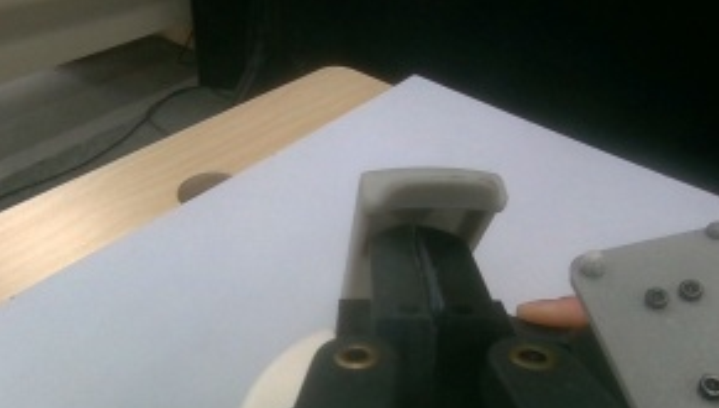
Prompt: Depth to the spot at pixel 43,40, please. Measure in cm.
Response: About 134.2cm from the camera.

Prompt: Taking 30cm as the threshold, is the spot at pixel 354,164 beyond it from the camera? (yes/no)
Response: yes

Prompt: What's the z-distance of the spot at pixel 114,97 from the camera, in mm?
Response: About 1740mm.

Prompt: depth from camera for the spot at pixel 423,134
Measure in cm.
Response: The spot at pixel 423,134 sits about 45.9cm away.

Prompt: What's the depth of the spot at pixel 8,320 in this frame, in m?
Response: 0.277m from the camera.

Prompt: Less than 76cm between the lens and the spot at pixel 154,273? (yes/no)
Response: yes

